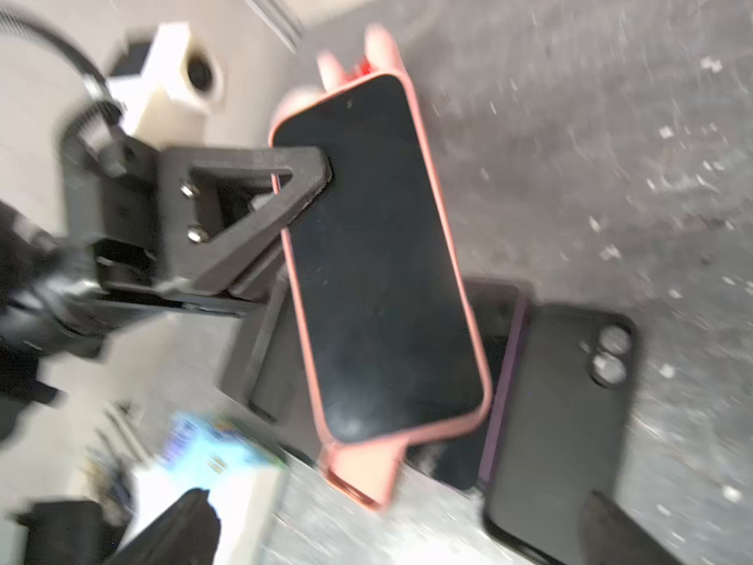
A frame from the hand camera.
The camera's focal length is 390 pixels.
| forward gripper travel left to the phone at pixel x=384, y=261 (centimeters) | 9.1 |
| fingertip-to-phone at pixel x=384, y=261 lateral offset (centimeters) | left: 0.8 |
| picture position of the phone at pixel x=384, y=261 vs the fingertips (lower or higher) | higher |
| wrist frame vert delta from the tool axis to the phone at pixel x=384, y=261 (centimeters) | up: 2.1 |
